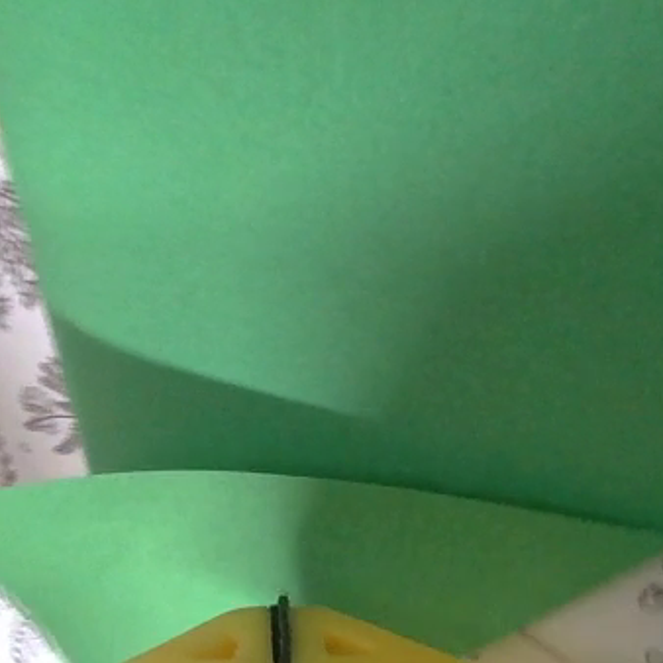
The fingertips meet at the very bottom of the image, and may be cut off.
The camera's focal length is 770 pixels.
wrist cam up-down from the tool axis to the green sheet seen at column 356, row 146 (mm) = up: 58
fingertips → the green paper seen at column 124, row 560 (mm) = 36
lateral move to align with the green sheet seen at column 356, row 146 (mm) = right: 7
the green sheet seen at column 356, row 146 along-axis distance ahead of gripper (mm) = 10
